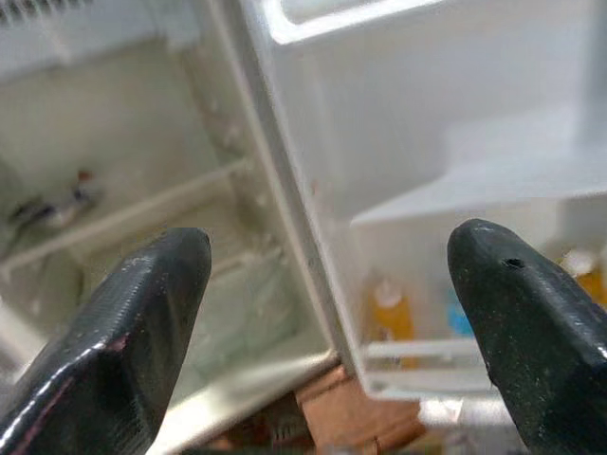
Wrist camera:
How far off is the white cap @ column 386, row 294 from whoever took this picture, in cm? Use a full sentence.

In camera coordinates, the white cap @ column 386, row 294 has a depth of 53.4 centimetres.

Tell me the width of the white cap @ column 386, row 294 in the real world. (Unit: cm) Use a full sentence.

To grasp the white cap @ column 386, row 294, the gripper must open about 3.6 centimetres.

